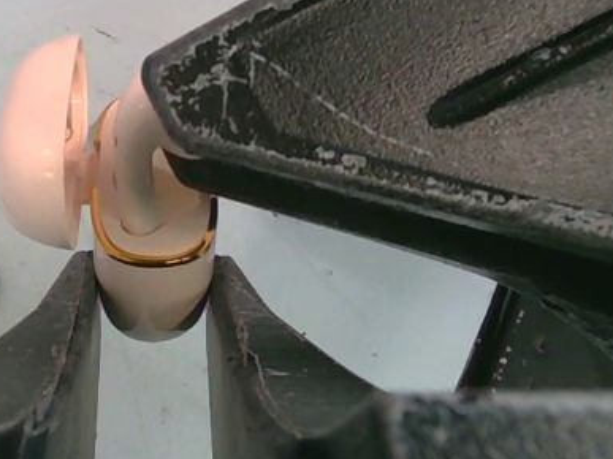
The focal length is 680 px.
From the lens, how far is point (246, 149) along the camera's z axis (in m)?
0.085

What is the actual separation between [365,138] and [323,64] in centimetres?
1.1

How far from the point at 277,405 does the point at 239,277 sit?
5.8 centimetres

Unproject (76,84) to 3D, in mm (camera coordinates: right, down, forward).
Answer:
(-43, -27, 120)

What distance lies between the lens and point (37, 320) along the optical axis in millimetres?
100

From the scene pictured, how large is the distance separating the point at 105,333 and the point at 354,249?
0.427 feet

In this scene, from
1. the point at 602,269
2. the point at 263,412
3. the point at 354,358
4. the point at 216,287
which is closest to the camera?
the point at 263,412

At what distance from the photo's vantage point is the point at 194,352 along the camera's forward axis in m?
0.297

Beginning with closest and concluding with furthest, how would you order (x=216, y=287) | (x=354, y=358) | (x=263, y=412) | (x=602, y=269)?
(x=263, y=412), (x=602, y=269), (x=216, y=287), (x=354, y=358)

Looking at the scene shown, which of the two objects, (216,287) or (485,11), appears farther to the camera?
(216,287)

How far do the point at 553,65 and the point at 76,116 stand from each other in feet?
0.243

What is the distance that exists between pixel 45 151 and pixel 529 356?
27.7cm

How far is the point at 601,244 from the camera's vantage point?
0.282ft

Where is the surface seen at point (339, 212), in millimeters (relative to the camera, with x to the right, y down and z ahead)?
(4, -2, 92)

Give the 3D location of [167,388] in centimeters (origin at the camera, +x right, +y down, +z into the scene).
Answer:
(-5.9, 6.7, 28.4)

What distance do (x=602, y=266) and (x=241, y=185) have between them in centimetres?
4.7

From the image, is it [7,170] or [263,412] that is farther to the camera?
[7,170]

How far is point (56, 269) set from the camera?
305mm

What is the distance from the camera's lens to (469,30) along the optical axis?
0.288 feet

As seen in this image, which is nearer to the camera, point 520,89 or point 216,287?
point 520,89

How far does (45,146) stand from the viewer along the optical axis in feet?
0.341

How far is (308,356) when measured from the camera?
94mm

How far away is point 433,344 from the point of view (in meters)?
0.328
